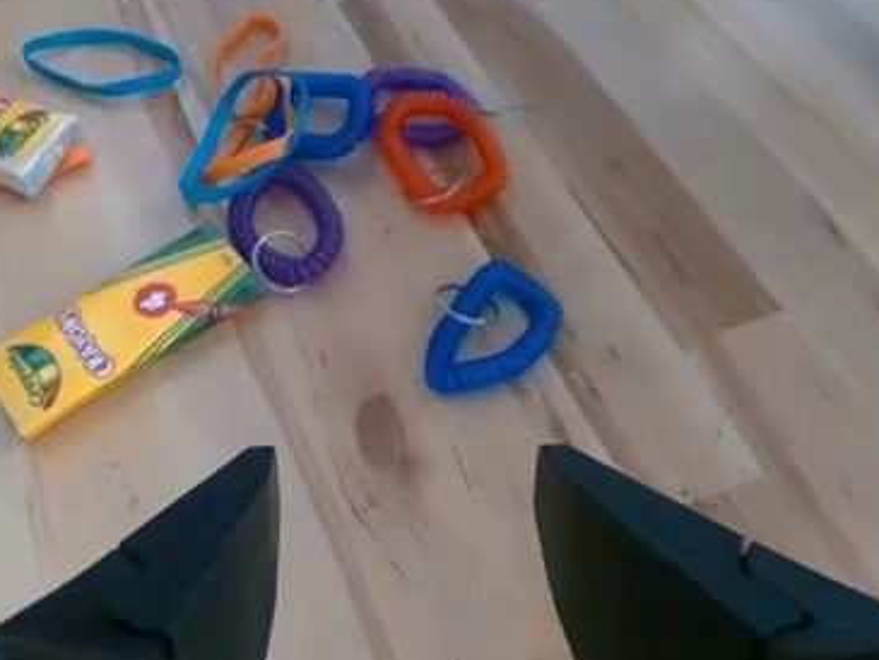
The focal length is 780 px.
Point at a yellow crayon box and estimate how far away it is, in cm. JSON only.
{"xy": [56, 364], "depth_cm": 26.4}
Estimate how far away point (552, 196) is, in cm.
31.2
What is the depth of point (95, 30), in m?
0.367
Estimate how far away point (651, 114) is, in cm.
33.3
